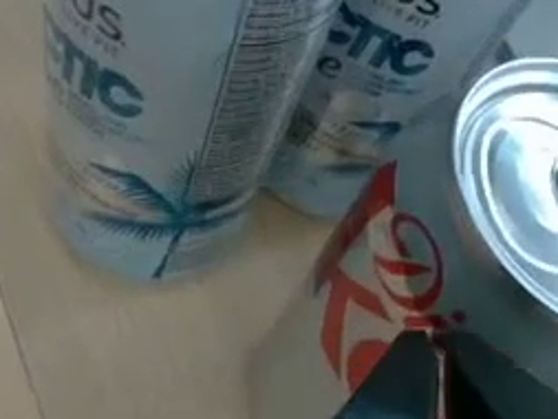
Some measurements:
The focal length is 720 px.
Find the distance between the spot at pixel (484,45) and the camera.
17.2 cm

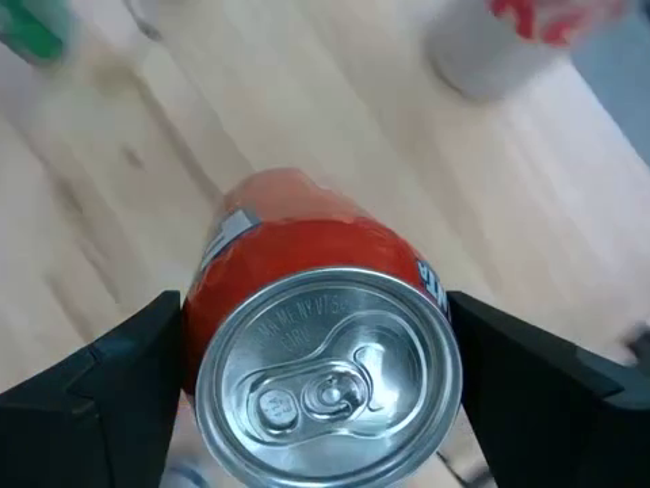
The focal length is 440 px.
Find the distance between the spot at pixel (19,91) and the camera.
39.2 cm

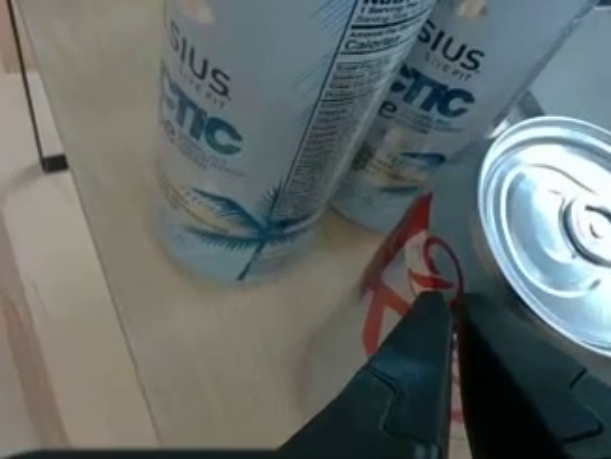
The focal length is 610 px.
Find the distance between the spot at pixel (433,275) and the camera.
12.0 cm

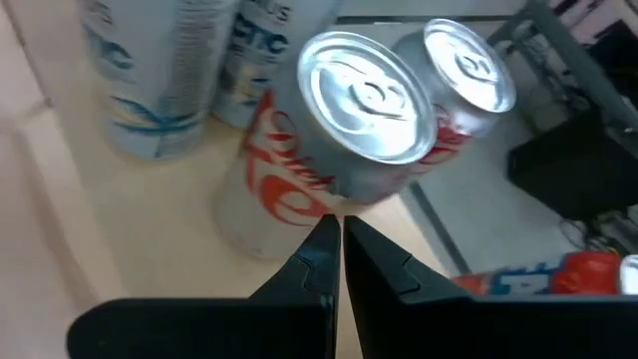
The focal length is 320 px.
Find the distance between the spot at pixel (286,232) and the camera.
15.3 cm

